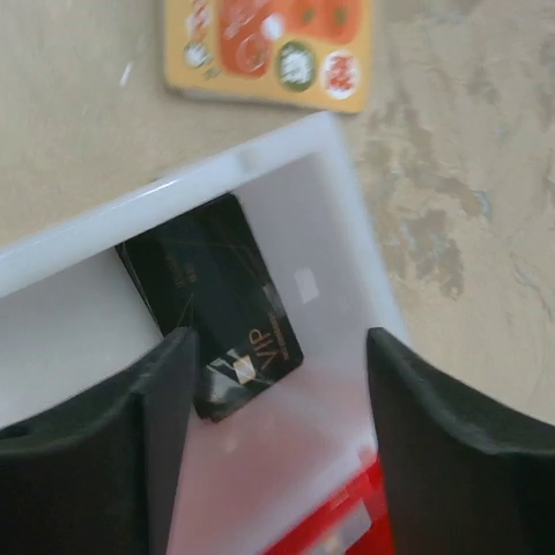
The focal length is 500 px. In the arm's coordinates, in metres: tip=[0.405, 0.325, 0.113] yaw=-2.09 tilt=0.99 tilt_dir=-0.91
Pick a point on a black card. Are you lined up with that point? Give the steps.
Black card: pixel (192, 260)
Going straight down, the gripper lands at: (193, 319)
Error right in the image ≈ 0.000 m
Error up in the image ≈ 0.025 m
Image right, in the arm's axes = (cos(yaw), sin(yaw)) = (cos(-2.09), sin(-2.09)) = (-0.496, -0.868)
Image up, in the arm's axes = (-sin(yaw), cos(yaw)) = (0.868, -0.496)
Move = error right × image right + error up × image up = 0.000 × (-0.496, -0.868) + 0.025 × (0.868, -0.496) = (0.022, -0.012) m
Goal = tip + move = (0.405, 0.325) + (0.022, -0.012) = (0.427, 0.313) m
Distance to move = √(0.022² + (-0.012)²) = 0.025 m
Lined up (within 0.02 m)? 0.025 ≥ 0.02, so no
